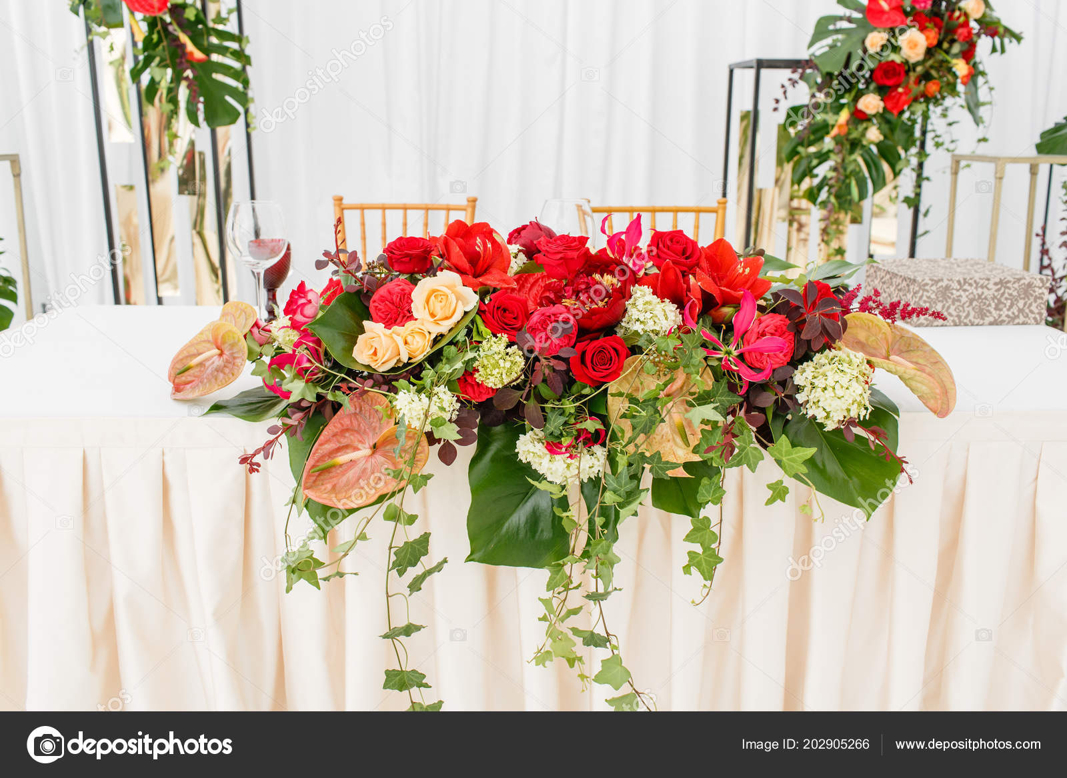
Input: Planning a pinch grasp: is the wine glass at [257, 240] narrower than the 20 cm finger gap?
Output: yes
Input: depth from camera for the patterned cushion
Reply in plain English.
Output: It's roughly 226 cm from the lens.
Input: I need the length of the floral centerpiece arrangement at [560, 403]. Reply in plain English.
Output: That's around 107 cm.
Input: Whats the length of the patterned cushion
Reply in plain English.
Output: It's 36 cm long.
